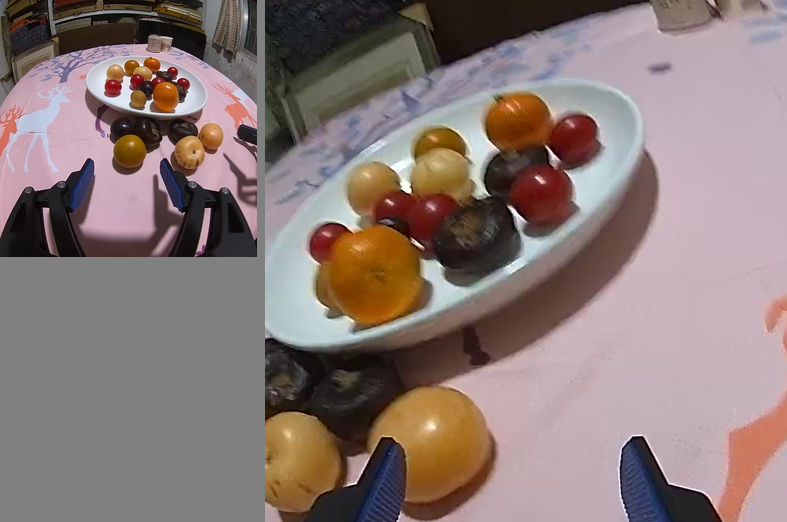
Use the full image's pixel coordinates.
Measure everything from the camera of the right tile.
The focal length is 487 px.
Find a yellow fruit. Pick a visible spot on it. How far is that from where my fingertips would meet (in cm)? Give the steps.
Where the fingertips would meet: pixel (519, 459), depth: about 12.9 cm
Yellow fruit: pixel (443, 440), depth: about 15.3 cm
Ahead = object depth - fingertip depth = 15.3 - 12.9 = 2.4 cm
Right of the fingertips: about -2.4 cm
Down from the fingertips: about 0.1 cm
Distance = sqrt(ahead^2 + right^2 + down^2) = sqrt(2.4^2 + (-2.4)^2 + 0.1^2) = 3.4 cm
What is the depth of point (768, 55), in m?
0.321
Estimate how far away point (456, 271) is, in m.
0.233
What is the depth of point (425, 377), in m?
0.213
